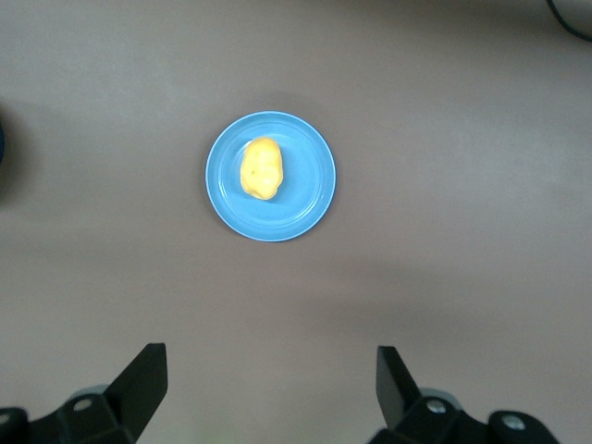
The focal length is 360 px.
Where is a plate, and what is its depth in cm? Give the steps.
Position in the image: (282, 217)
Endpoints: (206, 176), (335, 176)
Size in the image = 335 − 206 = 129 px
Real size ≈ 19.7 cm
Depth = focal length × real size / size in the image = 360 × 19.7 / 129 = 55.0 cm
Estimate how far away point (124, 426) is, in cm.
11.3
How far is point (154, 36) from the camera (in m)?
0.527
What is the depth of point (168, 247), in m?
0.572
